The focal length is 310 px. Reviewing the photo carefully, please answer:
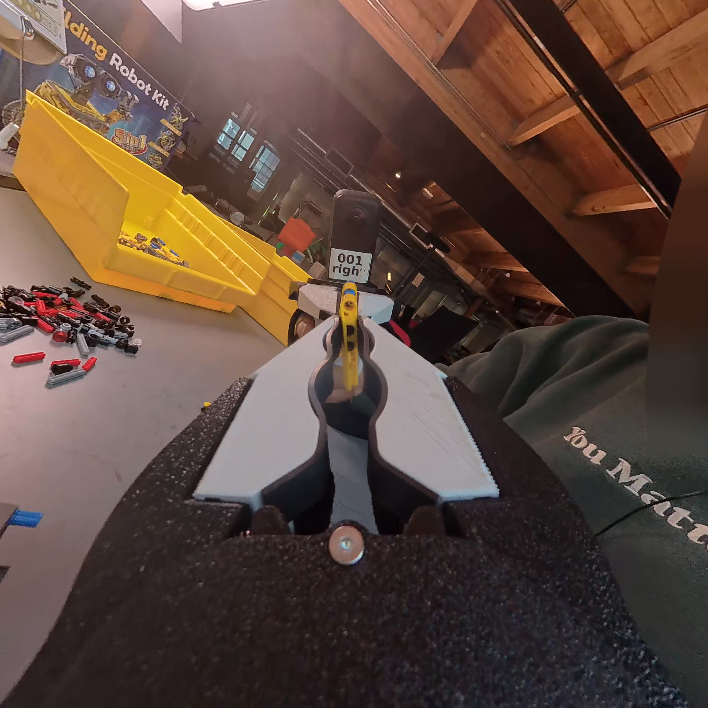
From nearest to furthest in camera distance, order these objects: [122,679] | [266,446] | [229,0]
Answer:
[122,679] → [266,446] → [229,0]

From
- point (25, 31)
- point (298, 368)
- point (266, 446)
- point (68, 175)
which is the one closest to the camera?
point (266, 446)

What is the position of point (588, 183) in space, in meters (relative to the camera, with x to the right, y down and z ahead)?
(2.702, -1.966, 3.508)

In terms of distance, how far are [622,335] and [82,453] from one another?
48.0 cm

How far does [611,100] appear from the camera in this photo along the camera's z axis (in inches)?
88.53

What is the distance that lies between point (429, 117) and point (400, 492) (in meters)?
4.531

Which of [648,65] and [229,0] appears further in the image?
[648,65]

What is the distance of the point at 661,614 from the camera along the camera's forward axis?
6.67 inches

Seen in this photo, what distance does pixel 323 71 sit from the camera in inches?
141.65

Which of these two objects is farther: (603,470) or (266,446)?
(603,470)

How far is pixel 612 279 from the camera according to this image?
158.45 inches

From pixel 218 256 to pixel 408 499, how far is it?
1.781 ft

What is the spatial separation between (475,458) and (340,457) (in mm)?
290

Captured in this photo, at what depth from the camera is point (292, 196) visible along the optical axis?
4.901 m

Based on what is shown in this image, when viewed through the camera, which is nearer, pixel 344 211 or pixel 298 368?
pixel 298 368

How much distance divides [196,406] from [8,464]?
0.120 metres

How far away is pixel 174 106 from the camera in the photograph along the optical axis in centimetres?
56.5

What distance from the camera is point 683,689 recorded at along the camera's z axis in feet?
0.495

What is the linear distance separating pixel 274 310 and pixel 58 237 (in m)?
0.273

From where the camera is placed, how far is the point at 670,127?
2518 mm

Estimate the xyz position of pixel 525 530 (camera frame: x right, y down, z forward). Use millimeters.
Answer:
(33, 34, 58)

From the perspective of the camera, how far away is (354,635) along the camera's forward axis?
0.043 metres

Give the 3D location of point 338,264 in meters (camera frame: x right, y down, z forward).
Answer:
(-0.016, -0.087, 0.296)
